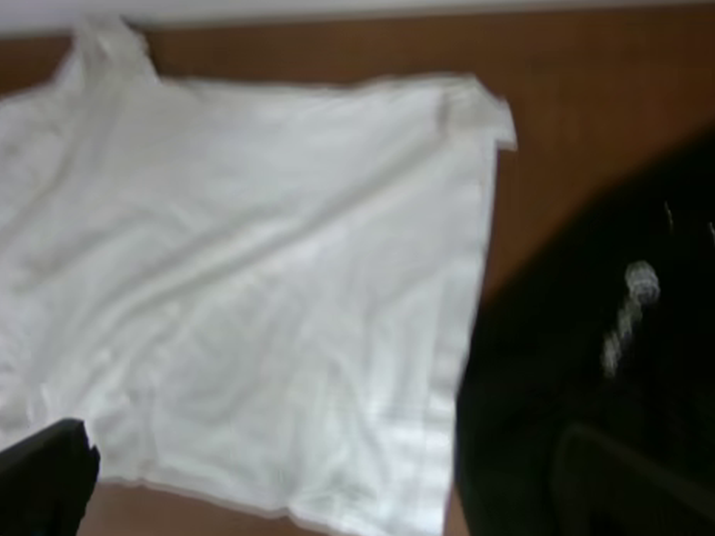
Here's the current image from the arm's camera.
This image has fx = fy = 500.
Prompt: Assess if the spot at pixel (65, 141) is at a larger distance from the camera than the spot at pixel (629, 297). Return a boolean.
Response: true

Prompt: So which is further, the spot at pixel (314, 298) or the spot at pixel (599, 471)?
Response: the spot at pixel (314, 298)

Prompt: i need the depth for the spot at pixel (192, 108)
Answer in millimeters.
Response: approximately 563 mm

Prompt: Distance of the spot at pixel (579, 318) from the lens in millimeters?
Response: approximately 447 mm

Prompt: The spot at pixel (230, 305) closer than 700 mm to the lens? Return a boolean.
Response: true

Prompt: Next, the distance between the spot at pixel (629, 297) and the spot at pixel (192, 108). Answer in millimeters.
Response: approximately 485 mm

